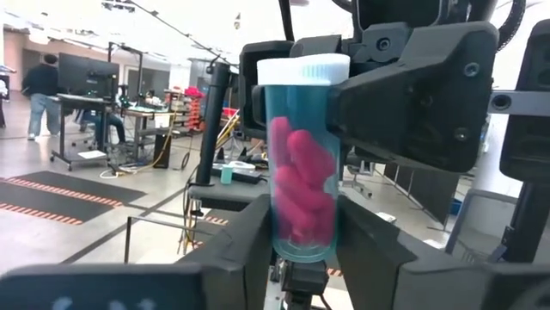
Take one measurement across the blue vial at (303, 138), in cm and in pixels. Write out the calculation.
Real span ≈ 6.5 cm
Endpoints: (303, 57), (303, 262)
Apparent span = 262 - 57 = 205 px
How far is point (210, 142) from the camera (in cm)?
90.6
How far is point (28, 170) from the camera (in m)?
3.329
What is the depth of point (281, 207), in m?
0.090
